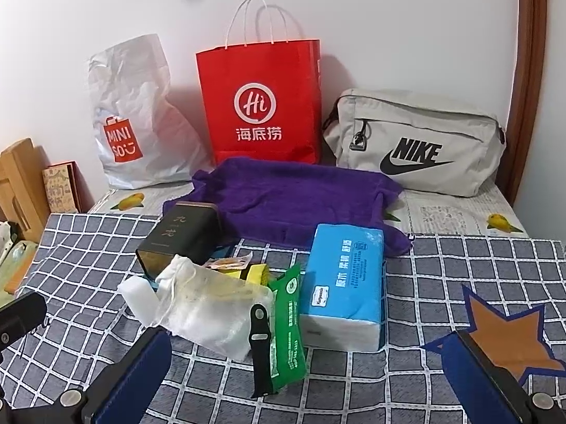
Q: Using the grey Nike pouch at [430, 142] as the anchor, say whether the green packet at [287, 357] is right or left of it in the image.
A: Left.
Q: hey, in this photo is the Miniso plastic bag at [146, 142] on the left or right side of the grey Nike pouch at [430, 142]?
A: Left.
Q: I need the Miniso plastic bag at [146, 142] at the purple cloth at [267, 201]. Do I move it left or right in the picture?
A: Right.
